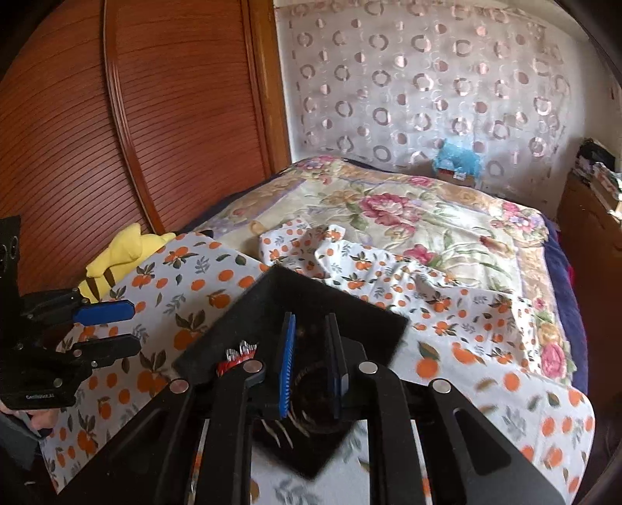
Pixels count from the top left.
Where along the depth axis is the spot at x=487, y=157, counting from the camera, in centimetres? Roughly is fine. approx. 130 cm
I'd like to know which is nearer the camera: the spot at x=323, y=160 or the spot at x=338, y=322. the spot at x=338, y=322
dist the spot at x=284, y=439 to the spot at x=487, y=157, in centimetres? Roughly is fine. approx. 199 cm
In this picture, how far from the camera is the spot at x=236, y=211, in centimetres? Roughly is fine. approx. 88 cm
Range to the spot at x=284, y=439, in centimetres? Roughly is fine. approx. 14 cm
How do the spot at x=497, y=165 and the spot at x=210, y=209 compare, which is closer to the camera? the spot at x=210, y=209
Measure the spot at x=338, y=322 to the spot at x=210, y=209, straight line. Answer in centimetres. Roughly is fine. approx. 96 cm
